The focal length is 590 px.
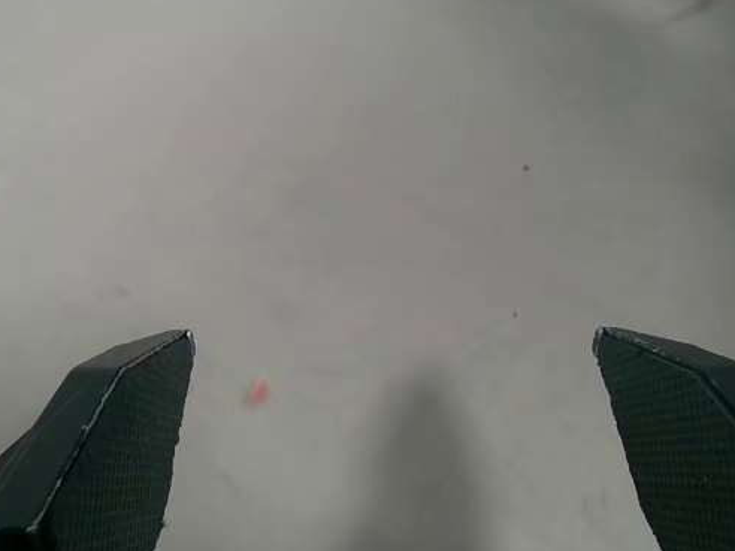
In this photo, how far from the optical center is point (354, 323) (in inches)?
5.83

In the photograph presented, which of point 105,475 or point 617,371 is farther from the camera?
point 617,371

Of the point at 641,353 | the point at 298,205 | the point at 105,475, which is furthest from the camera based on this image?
the point at 298,205

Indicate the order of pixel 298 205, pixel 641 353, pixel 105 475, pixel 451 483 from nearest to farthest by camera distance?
pixel 105 475
pixel 641 353
pixel 451 483
pixel 298 205

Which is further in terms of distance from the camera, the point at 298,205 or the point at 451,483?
the point at 298,205

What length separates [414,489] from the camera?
0.123 m

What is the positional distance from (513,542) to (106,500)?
0.276ft

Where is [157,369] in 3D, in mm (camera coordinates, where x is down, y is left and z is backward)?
(14, 30, -84)

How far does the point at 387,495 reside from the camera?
0.121 m

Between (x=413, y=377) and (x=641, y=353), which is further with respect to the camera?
(x=413, y=377)

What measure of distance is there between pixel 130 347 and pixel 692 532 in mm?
80

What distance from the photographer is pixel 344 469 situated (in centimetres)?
12.3

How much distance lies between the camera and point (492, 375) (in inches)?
5.60

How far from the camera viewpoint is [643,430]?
8.8cm

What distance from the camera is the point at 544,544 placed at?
0.118 metres

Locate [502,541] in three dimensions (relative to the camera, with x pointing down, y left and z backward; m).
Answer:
(0.054, -0.027, -0.118)

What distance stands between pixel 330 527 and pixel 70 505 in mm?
66

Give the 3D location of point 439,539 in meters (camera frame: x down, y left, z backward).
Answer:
(0.053, -0.015, -0.117)

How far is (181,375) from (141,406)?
0.017m

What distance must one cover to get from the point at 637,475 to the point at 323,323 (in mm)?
80

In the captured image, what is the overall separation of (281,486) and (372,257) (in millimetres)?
68

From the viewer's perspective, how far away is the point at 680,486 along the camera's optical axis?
77mm

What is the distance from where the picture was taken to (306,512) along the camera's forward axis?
4.58 inches
